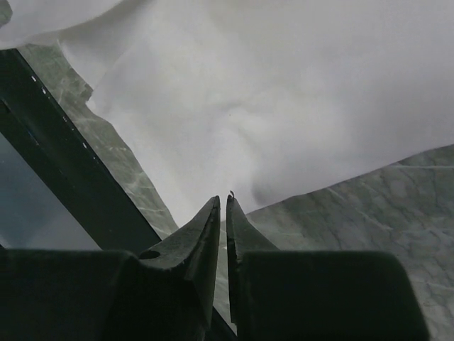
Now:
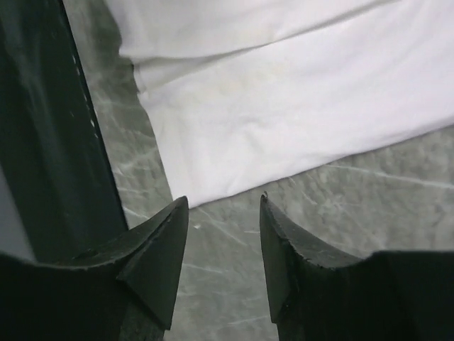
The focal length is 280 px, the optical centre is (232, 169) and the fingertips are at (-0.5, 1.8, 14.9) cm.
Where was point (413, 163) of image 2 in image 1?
out of view
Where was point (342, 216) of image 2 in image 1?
[451, 249]
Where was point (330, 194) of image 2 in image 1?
[419, 215]
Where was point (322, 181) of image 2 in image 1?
[396, 194]
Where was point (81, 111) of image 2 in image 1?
[71, 136]
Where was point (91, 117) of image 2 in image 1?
[81, 140]
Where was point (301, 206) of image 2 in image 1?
[362, 231]
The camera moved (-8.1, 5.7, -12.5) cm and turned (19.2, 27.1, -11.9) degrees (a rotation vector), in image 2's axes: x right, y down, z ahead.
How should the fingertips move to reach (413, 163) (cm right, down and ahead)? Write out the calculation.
Same point in image 1: out of view, so can't triangulate
Depth by eye ≈ 25.3 cm
Right of the camera ≈ 16.6 cm
Down from the camera ≈ -0.6 cm
From the fingertips = (right, down, depth) − fingertips = (16.6, -0.6, 25.3) − (-0.5, 1.8, 14.9) = (17.1, -2.4, 10.4) cm
Between the fingers? no
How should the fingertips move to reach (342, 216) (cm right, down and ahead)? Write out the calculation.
Same point in image 1: (451, 249)
Lens distortion: small
Without the rotation = (451, 249) rotated by (-19.2, -27.1, 11.9) degrees = (277, 366)
Shift in y = 366 − 216 = 150 px
Pixels from centre = 366 − 169 = 197 px
Depth = (focal length × move down − pixels from centre × move ahead) ÷ shift = (280 × 5.7 − 197 × (-12.5)) ÷ 150 = (1596 − (-2462.5)) ÷ 150 = 4058.5 ÷ 150 = 27.1 cm
Right of the camera ≈ 10.8 cm
Down from the camera ≈ 4.6 cm
From the fingertips = (right, down, depth) − fingertips = (10.8, 4.6, 27.1) − (-0.5, 1.8, 14.9) = (11.3, 2.8, 12.2) cm
Between the fingers? no
